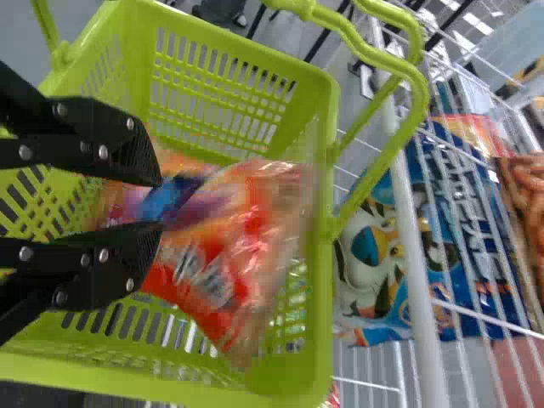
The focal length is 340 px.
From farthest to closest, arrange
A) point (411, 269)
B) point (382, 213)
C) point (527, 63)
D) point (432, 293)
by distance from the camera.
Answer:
point (527, 63), point (382, 213), point (432, 293), point (411, 269)

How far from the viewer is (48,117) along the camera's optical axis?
4.36 inches

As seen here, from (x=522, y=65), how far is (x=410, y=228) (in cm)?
237.9

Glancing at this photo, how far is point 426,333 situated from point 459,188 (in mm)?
251

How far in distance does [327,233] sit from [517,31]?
2587 millimetres

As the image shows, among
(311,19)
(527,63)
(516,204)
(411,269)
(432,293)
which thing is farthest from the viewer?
(527,63)

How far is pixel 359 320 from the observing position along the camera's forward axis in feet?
1.346

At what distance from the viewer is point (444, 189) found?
383mm

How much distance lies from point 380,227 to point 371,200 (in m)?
0.044

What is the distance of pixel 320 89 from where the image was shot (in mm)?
349

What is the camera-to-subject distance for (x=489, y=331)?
1.013ft

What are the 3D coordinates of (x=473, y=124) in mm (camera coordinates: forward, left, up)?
(424, -253, 99)

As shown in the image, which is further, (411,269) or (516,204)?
(516,204)

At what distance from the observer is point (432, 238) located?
0.372m

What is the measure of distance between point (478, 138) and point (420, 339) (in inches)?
12.93

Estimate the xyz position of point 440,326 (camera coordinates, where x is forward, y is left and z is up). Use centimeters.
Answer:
(34.2, -17.0, -12.9)

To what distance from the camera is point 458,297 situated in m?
0.333

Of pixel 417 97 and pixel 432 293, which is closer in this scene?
pixel 417 97

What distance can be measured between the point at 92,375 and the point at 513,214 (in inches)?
13.03

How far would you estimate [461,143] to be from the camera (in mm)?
400

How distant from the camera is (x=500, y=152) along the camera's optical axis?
0.404 m

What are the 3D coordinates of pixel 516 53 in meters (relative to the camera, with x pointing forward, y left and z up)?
(2.038, -1.477, 0.917)

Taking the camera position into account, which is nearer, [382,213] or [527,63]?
[382,213]
